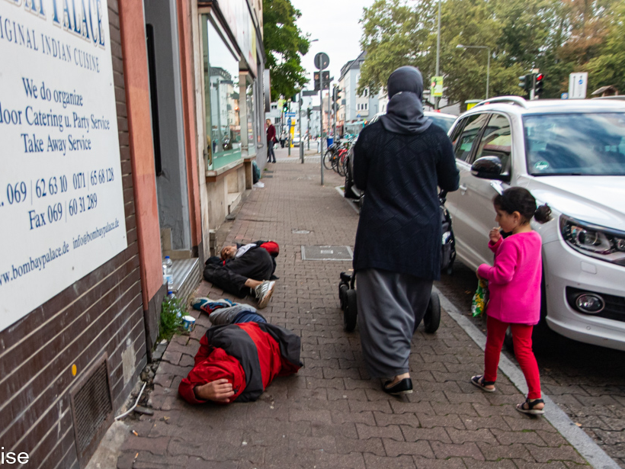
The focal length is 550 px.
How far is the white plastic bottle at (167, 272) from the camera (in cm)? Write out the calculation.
Endpoints: (166, 255), (169, 292)
Actual size ≈ 33.6 cm
Apparent size = √((169 - 166)² + (292 - 255)²) = 37 px
Depth = focal length × actual size / apparent size = 550 × 33.6 / 37 = 499.5 cm
